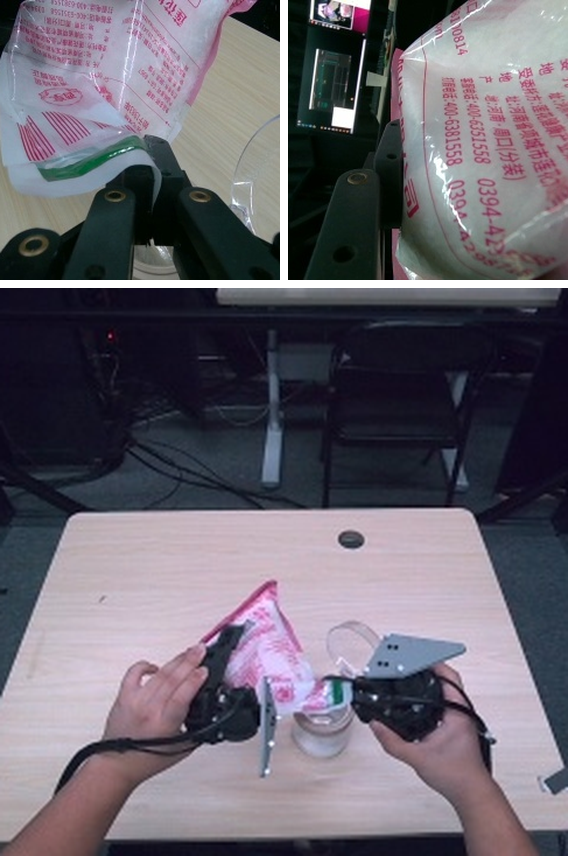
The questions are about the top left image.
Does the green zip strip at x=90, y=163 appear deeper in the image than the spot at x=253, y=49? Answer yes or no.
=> no
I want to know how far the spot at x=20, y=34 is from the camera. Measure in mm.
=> 127 millimetres.
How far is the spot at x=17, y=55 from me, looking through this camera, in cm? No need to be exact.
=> Roughly 12 centimetres.
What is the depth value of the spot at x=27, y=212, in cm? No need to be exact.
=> Its depth is about 26 centimetres.
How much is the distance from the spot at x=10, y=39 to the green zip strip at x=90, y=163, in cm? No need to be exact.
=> They're about 9 centimetres apart.
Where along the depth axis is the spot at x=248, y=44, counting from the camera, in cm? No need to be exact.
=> About 50 centimetres.
